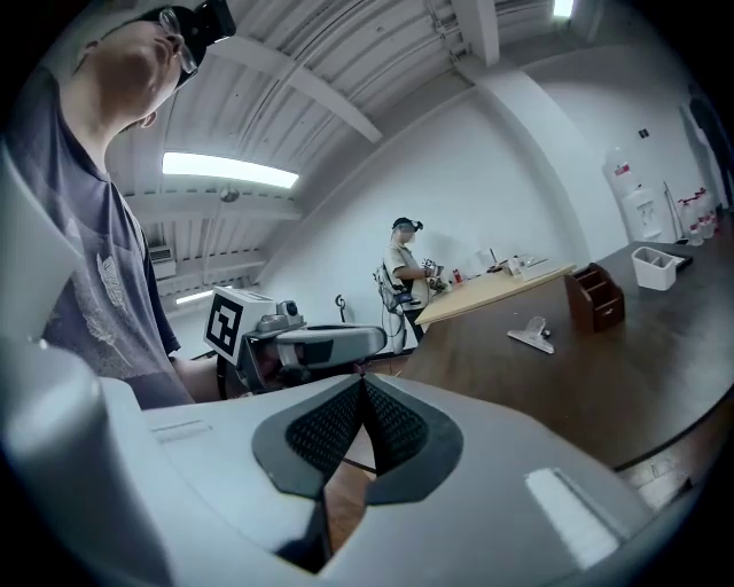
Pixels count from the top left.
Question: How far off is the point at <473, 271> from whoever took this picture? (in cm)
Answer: Roughly 157.5 centimeters

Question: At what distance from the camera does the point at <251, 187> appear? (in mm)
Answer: Roughly 1860 millimeters

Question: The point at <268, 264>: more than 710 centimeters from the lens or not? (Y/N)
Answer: N

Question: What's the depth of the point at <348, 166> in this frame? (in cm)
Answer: Roughly 199.5 centimeters

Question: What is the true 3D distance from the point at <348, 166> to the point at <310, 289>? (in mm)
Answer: Roughly 2047 millimeters

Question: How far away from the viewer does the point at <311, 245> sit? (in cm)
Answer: Roughly 274.7 centimeters

